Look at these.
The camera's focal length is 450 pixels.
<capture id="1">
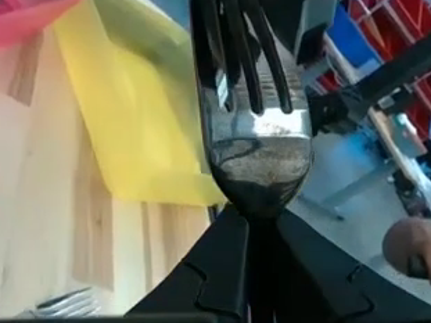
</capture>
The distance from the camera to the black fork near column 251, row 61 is 10.7 cm.
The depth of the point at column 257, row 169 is 10.0 cm.
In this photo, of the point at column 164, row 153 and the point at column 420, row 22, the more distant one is the point at column 420, row 22.
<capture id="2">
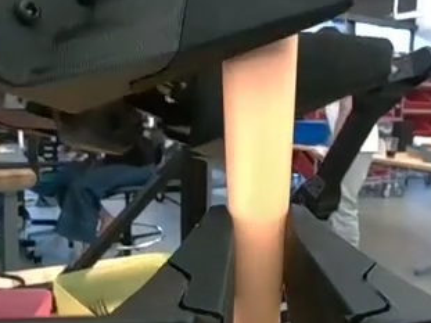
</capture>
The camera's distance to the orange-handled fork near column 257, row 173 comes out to 9.3 cm.
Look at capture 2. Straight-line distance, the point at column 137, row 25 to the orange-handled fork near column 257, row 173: 4.0 cm.
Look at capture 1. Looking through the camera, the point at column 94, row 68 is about 42.8 cm away.
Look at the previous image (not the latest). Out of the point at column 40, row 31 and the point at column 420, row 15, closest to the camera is the point at column 40, row 31.
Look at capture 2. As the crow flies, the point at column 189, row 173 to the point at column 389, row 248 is 321.6 cm.
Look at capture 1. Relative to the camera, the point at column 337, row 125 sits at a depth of 77.3 cm.
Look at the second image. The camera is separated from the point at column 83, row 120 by 14.9 cm.
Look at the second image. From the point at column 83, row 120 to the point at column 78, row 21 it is 5.3 cm.
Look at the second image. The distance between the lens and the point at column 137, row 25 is 9.4 cm.
